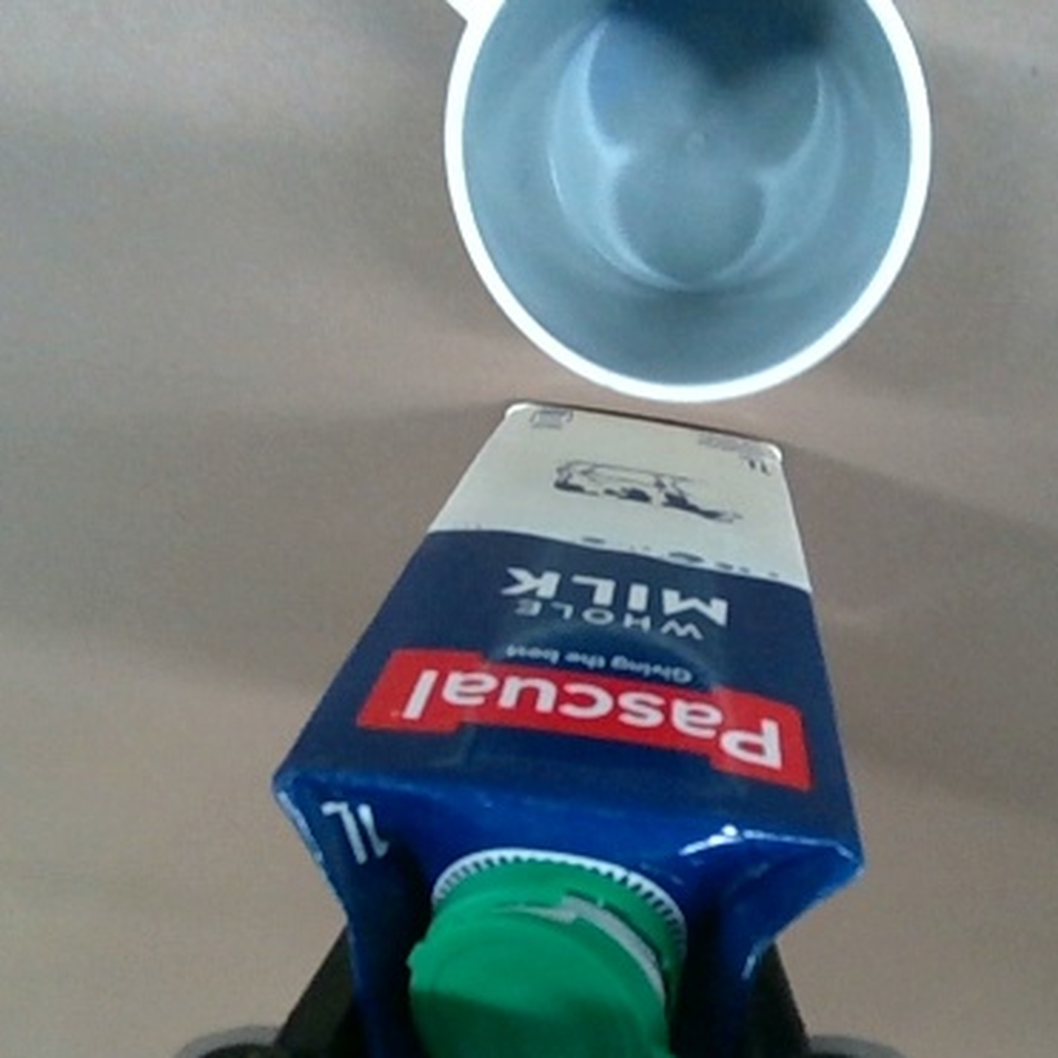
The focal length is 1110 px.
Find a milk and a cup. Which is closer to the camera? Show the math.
Milk: pixel (574, 722), depth: about 13.4 cm
Cup: pixel (688, 146), depth: about 27.2 cm
Compare the depths: 13.4 < 27.2
Answer: milk
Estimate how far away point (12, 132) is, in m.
0.28
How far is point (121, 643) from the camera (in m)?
0.35
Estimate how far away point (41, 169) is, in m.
0.29
